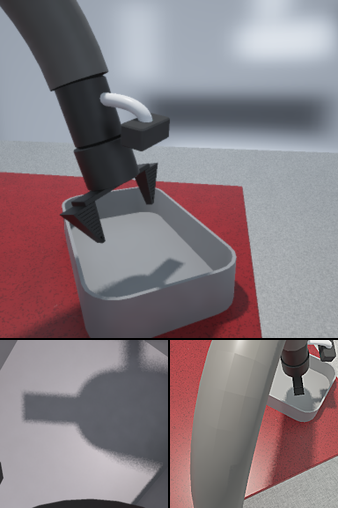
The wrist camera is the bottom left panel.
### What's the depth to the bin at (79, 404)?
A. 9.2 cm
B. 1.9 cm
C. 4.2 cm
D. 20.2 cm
D

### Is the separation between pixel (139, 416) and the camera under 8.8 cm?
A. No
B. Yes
A

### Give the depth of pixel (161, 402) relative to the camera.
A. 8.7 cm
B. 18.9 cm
B

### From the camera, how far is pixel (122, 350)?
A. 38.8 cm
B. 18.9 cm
B

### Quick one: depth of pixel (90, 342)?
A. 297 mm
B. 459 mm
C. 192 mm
C

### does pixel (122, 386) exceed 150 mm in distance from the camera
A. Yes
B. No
A

